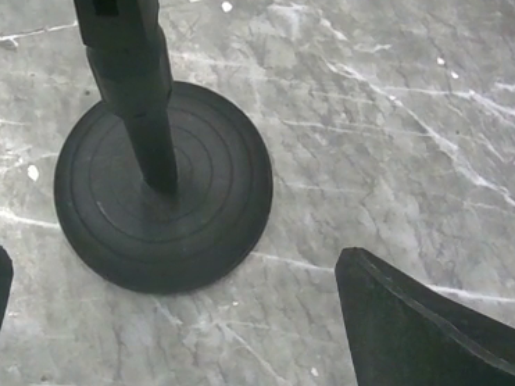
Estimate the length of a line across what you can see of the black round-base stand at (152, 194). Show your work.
True span ≈ 10.8 cm
Edges: (58, 219), (269, 164)
Span in the image = sqrt((269 - 58)^2 + (219 - 164)^2) = 218 px
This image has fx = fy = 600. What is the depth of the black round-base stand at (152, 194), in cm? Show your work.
Distance from the camera = focal length * true span / span in the image = 600 * 10.8 / 218 = 29.7 cm
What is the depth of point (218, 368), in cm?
28.1
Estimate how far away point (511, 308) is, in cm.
28.5
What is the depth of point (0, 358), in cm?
28.6
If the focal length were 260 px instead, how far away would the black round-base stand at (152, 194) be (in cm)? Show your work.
Distance from the camera = focal length * true span / span in the image = 260 * 10.8 / 218 = 12.9 cm
